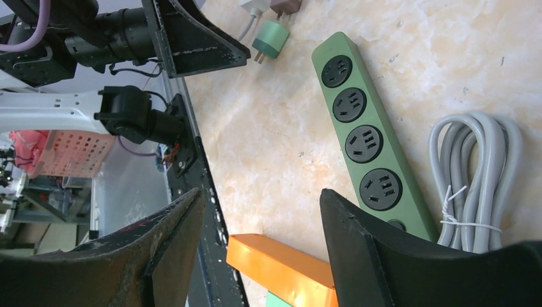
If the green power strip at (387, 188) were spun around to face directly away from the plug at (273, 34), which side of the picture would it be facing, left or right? right
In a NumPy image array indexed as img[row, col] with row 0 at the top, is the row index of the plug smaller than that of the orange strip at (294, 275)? yes
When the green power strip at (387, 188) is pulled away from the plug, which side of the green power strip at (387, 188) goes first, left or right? right
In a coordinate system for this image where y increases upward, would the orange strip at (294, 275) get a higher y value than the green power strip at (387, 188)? no
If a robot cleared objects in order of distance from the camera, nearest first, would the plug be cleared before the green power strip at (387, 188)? no
